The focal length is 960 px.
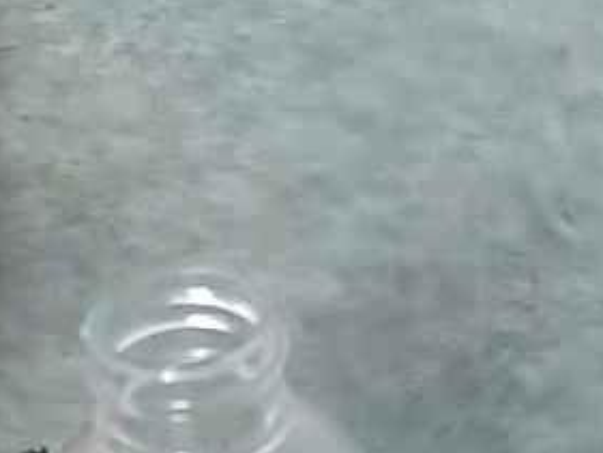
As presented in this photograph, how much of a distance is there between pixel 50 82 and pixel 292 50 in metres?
0.09

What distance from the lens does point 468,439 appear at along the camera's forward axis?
0.28 metres

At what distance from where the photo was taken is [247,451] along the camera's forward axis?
0.364 feet

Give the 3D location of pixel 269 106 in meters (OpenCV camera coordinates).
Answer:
(-0.011, -0.041, 0.340)

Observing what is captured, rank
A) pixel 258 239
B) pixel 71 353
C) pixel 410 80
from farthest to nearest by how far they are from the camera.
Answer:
pixel 410 80 > pixel 258 239 > pixel 71 353

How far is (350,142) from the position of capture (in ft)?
1.10

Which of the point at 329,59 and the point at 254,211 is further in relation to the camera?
the point at 329,59

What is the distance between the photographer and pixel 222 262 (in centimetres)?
30.3

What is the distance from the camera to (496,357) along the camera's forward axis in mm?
300

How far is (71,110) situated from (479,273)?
145mm

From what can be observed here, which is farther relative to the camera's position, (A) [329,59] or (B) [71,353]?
(A) [329,59]

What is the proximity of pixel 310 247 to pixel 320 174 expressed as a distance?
0.03 metres

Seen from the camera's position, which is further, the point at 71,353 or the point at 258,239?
the point at 258,239

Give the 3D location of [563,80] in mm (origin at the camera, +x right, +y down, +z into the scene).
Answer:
(90, -50, 364)

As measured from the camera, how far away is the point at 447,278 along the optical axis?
313mm

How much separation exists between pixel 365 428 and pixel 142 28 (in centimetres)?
16.5

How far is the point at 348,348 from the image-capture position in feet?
0.96

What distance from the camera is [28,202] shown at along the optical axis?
30.5 centimetres

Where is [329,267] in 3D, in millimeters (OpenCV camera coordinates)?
(9, 13, 309)

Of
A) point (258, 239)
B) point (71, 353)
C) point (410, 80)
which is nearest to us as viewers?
point (71, 353)

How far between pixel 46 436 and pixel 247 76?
148mm

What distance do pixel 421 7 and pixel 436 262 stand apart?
0.11 metres

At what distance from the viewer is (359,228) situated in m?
0.32
